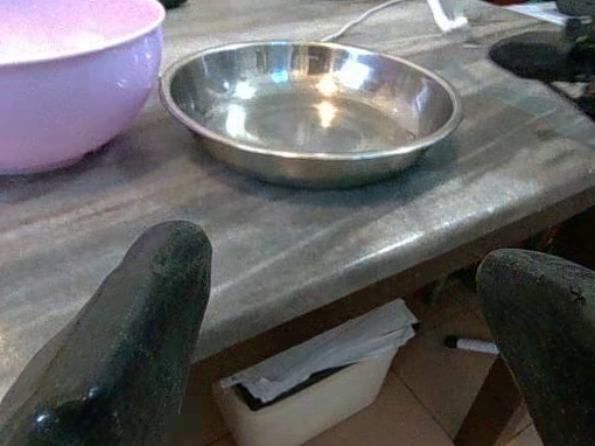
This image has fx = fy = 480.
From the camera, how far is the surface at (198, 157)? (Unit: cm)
25.1
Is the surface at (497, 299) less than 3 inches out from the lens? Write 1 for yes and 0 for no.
0
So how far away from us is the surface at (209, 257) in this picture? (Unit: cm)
10.3
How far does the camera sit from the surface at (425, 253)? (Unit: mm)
217
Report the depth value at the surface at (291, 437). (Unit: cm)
82.6
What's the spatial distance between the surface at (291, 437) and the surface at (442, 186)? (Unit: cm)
70.9
